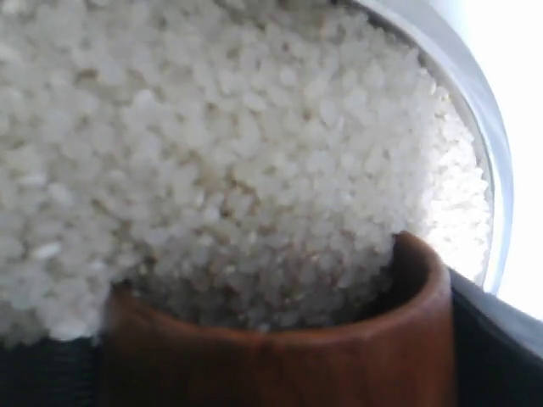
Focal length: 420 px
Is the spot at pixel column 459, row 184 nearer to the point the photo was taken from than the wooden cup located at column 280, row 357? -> no
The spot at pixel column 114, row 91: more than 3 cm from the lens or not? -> yes
